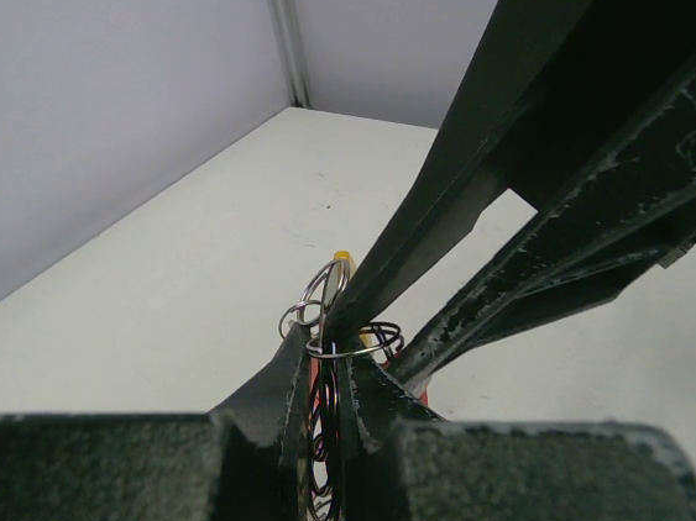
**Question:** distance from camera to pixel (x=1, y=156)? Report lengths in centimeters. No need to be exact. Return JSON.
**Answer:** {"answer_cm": 54}

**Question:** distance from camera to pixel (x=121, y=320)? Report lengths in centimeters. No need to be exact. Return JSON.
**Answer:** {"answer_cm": 50}

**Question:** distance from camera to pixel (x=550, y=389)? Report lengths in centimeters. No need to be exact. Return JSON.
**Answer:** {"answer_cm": 37}

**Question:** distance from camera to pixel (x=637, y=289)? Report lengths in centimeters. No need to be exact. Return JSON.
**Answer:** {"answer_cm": 43}

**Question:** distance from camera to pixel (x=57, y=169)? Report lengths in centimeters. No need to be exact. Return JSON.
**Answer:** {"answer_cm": 59}

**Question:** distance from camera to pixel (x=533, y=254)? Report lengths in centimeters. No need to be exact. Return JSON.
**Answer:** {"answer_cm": 10}

